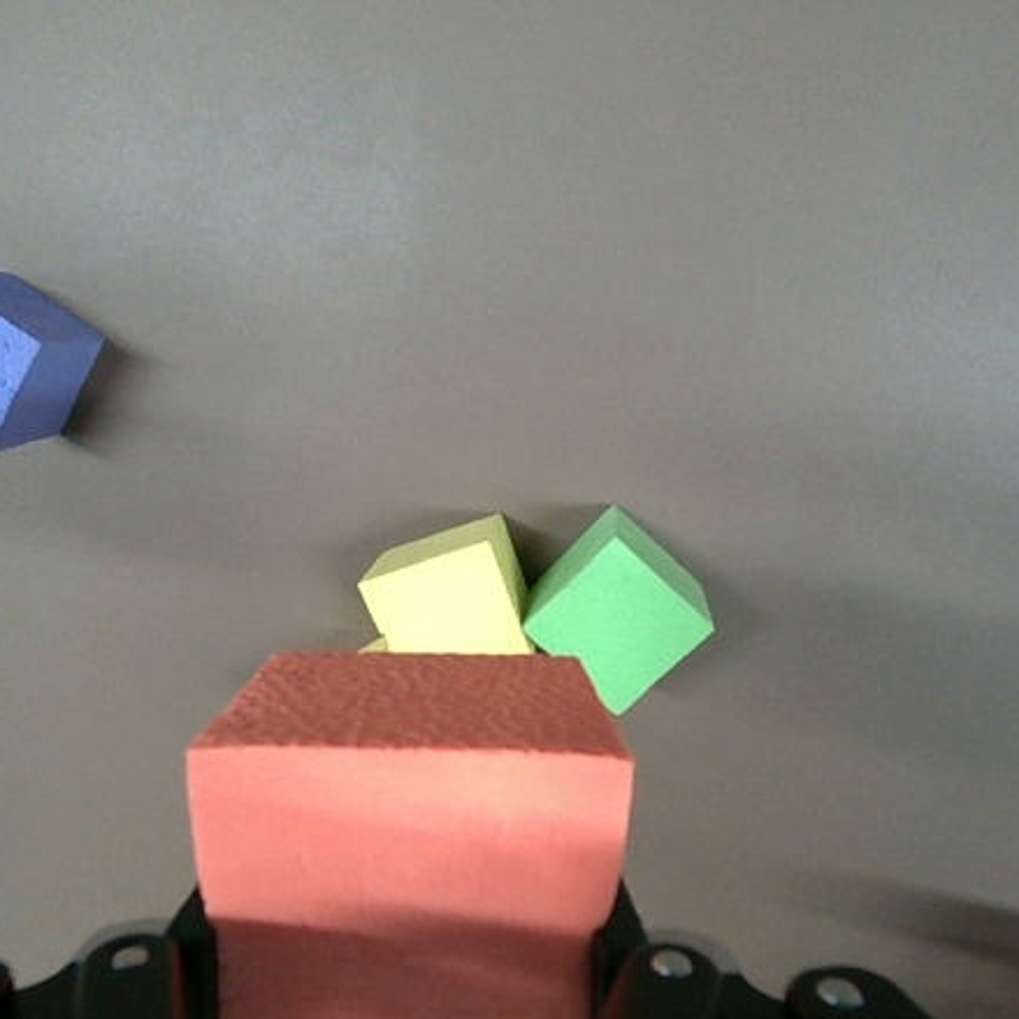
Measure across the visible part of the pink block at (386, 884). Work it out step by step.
Real span: about 5.7 cm
Endpoints: (200, 884), (616, 884)
Apparent span = 616 - 200 = 416 px
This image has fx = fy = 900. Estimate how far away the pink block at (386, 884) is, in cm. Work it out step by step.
Depth = focal length * real span / apparent span = 900 * 5.7 / 416 = 12.3 cm
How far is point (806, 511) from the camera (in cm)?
43.1
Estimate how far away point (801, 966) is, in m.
0.497
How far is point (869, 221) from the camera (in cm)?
39.4
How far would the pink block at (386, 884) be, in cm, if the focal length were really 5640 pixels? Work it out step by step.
Depth = focal length * real span / apparent span = 5640 * 5.7 / 416 = 77.3 cm
